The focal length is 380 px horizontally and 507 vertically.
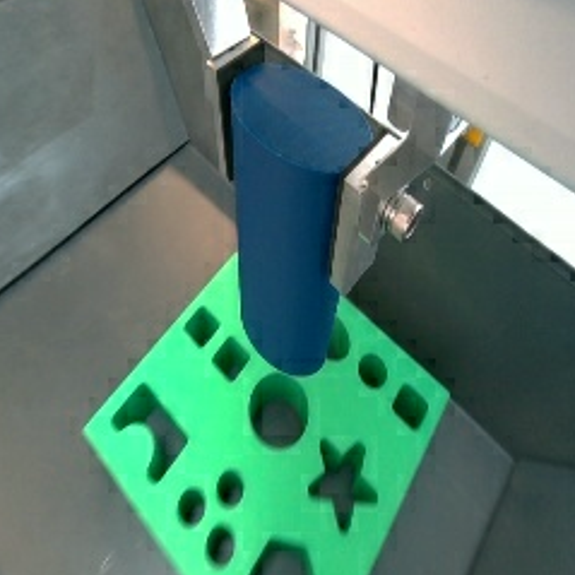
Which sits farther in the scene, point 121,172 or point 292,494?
point 121,172

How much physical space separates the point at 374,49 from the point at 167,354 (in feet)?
1.015

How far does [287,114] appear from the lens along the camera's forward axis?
135 millimetres

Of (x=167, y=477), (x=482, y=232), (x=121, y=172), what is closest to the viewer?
(x=167, y=477)

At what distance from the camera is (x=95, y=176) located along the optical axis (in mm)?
469

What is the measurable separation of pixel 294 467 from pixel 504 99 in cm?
28.2

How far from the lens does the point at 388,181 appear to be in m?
0.113

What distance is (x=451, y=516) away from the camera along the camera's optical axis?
0.347 m

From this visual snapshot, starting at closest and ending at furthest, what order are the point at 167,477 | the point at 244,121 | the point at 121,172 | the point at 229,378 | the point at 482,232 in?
the point at 244,121 → the point at 167,477 → the point at 482,232 → the point at 229,378 → the point at 121,172

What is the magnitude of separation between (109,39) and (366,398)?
461mm

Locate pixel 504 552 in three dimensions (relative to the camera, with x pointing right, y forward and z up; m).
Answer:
(0.182, 0.322, -0.168)

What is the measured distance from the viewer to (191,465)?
306 mm

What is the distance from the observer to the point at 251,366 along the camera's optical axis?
345mm

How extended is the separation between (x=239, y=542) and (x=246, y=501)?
23mm

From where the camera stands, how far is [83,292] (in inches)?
16.73

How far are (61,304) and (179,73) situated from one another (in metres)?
0.273

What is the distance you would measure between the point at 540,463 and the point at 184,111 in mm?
519

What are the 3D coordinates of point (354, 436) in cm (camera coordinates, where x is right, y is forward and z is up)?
(5.7, 32.3, -9.6)

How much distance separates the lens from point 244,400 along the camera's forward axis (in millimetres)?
331

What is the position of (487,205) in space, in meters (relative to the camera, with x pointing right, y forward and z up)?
(0.166, 0.317, 0.051)

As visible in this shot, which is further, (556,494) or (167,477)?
(556,494)

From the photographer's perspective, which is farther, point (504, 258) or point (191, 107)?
point (191, 107)

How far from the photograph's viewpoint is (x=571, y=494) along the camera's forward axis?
323 mm
